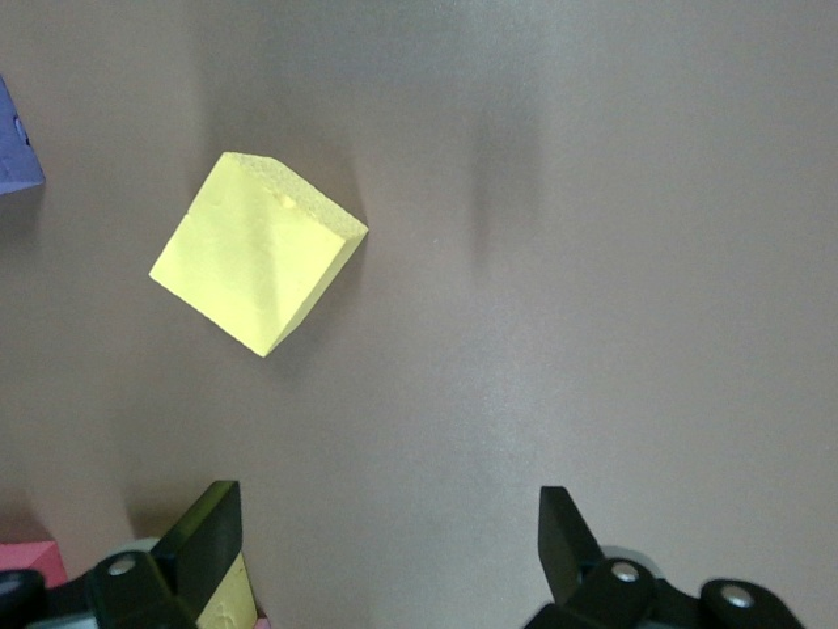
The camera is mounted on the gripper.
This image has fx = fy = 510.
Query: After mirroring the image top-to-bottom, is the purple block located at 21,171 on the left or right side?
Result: left
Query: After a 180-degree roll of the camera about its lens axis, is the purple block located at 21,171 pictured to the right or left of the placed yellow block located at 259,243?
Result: right
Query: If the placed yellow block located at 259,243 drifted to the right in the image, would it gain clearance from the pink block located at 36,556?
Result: yes
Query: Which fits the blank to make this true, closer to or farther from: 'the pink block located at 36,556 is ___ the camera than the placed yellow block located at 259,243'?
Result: farther from
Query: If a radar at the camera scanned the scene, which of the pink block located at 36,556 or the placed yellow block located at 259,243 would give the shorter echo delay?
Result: the placed yellow block
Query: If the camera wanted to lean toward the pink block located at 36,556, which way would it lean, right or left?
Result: left
